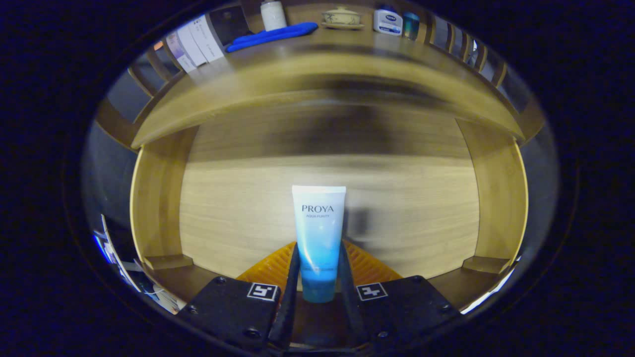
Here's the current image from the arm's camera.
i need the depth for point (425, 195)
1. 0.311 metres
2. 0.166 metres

2. 0.166 metres

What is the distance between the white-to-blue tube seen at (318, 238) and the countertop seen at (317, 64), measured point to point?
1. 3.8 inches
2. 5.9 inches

2. 5.9 inches

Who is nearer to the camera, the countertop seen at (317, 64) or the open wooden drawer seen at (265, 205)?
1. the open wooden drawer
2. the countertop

2. the countertop

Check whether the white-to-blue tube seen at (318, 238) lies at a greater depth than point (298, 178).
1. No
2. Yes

1. No

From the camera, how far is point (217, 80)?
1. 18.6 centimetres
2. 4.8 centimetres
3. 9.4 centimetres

3. 9.4 centimetres

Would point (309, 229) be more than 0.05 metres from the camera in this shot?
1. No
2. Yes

2. Yes

